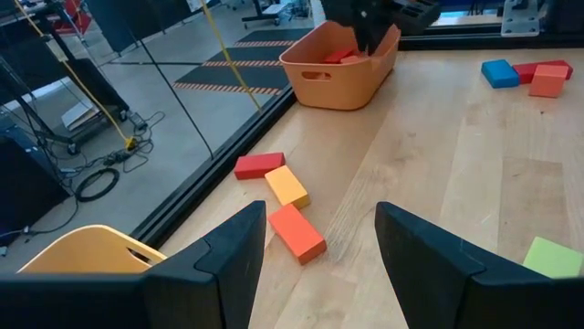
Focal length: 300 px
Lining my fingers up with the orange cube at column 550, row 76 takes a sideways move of 29.9 cm right.
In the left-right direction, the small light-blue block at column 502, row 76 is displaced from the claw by 27.3 cm right.
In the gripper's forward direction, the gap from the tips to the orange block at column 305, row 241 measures 13.0 cm.
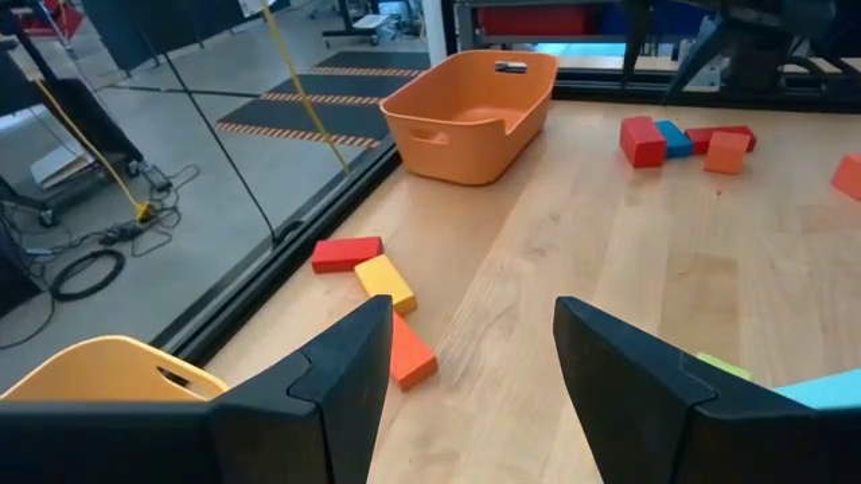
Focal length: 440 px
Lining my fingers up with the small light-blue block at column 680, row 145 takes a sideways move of 24.2 cm right.
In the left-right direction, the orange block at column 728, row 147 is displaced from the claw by 26.7 cm right.
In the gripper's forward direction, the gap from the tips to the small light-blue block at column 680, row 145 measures 35.9 cm.
